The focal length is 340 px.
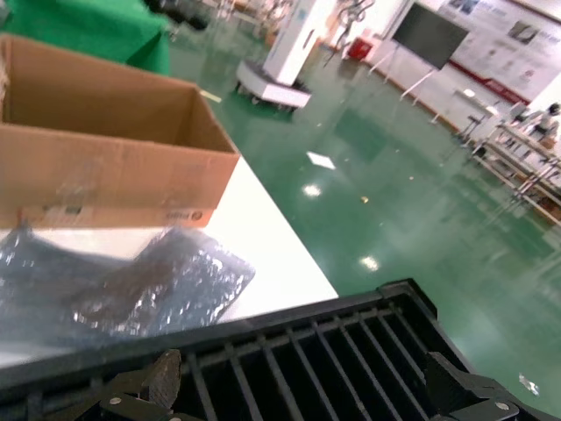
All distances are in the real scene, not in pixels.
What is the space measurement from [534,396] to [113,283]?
99.61 inches

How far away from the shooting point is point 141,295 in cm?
45.9

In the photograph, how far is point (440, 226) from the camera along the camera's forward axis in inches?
127.37

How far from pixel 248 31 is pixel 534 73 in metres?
5.006

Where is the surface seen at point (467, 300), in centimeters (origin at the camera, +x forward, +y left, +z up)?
(247.4, -134.5, -63.5)

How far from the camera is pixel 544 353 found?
2.424 m

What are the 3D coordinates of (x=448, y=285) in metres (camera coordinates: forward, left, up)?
(2.488, -1.209, -0.529)

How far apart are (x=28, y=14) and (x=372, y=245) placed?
6.980ft

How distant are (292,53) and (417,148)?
104.31 inches

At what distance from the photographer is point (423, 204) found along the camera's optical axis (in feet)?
11.296

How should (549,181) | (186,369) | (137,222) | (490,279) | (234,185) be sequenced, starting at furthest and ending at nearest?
(549,181)
(490,279)
(234,185)
(137,222)
(186,369)

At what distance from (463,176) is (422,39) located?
3.083 m

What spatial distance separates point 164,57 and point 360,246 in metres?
1.610

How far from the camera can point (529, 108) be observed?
6.042m

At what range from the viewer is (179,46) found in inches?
144.61

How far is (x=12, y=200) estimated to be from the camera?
1.438 feet

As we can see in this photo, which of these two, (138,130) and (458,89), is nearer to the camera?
(138,130)

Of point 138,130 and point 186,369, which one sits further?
point 138,130

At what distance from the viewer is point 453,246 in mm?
3033

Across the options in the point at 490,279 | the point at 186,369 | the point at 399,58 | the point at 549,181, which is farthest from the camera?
the point at 399,58

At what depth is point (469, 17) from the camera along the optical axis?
6.448 metres

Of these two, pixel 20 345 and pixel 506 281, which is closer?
pixel 20 345

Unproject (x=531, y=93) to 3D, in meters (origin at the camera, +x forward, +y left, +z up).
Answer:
(5.993, -4.400, 2.108)
